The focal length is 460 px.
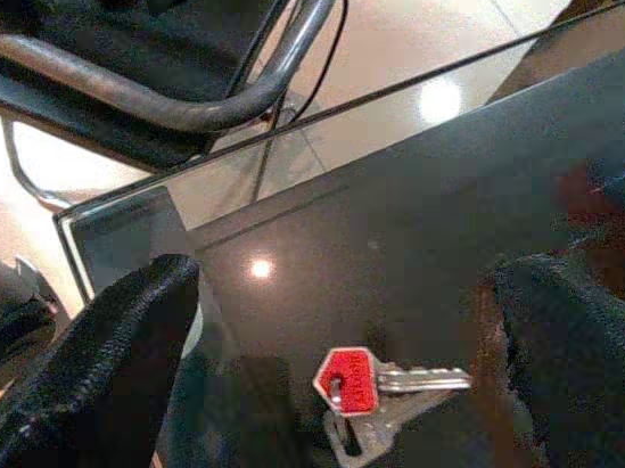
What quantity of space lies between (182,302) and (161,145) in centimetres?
29.2

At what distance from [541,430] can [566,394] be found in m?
0.016

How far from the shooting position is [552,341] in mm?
83

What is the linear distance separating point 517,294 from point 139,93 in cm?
30.1

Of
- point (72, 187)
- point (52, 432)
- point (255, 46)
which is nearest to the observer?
point (52, 432)

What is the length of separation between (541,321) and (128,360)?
0.239 feet

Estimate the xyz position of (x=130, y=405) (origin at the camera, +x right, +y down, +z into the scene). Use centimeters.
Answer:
(-2.8, 2.6, 7.1)

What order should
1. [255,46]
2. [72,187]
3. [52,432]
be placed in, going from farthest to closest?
1. [72,187]
2. [255,46]
3. [52,432]

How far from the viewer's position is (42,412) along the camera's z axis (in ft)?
0.189

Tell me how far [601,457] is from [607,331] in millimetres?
19

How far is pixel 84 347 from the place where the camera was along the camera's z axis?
68 mm

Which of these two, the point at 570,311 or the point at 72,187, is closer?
the point at 570,311

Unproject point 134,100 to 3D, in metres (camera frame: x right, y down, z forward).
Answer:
(-0.125, -0.094, 0.322)

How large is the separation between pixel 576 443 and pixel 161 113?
315 mm

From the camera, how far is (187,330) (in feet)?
0.332

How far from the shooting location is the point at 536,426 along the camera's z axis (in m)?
0.092

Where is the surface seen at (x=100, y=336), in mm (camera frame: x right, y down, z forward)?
(-32, 15, 69)

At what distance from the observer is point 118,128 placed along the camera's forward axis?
1.179 ft

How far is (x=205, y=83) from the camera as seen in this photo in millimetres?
404

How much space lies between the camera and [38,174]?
2.681 feet

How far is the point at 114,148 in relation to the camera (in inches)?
14.02

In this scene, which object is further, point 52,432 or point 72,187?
point 72,187
